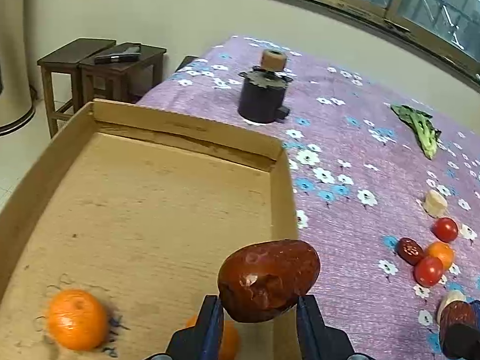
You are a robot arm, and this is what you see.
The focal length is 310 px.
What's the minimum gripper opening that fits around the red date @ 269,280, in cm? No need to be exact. Something like 3 cm.
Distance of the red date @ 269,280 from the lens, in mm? The red date @ 269,280 sits about 110 mm away.
